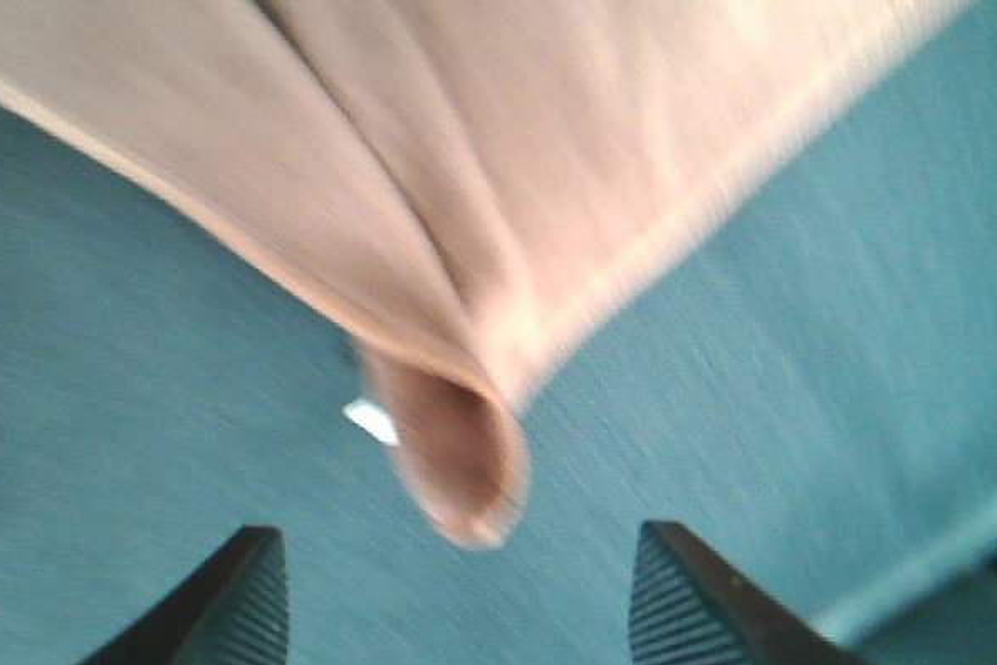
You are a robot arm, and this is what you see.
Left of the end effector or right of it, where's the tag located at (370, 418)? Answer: left
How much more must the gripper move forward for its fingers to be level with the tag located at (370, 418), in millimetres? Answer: 113
